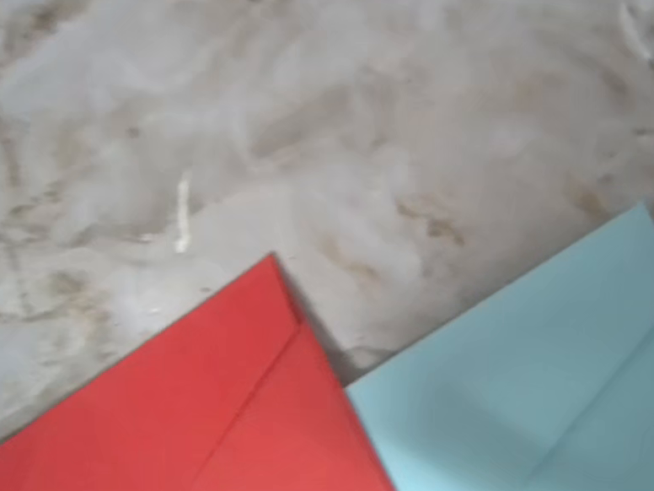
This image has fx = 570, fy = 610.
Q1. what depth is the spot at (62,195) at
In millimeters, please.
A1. Close to 146 millimeters.

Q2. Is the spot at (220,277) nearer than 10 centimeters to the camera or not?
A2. No.

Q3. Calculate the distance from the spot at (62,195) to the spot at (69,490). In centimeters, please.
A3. Around 7.0 centimeters.

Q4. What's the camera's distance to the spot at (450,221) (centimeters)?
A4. Looks like 11.9 centimeters.

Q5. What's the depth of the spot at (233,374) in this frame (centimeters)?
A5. Its depth is about 13.6 centimeters.

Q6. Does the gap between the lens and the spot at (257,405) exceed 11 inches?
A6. No.

